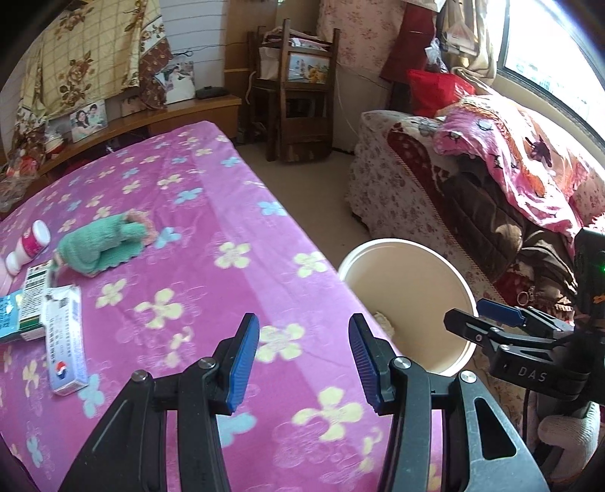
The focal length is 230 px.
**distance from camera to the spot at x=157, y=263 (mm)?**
218 millimeters

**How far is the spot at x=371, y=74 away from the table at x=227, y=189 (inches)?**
56.8 inches

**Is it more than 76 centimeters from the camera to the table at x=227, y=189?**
No

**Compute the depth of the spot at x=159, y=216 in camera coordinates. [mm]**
269 millimeters

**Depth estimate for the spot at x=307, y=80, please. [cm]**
105.8 centimeters

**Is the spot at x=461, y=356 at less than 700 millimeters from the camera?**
Yes

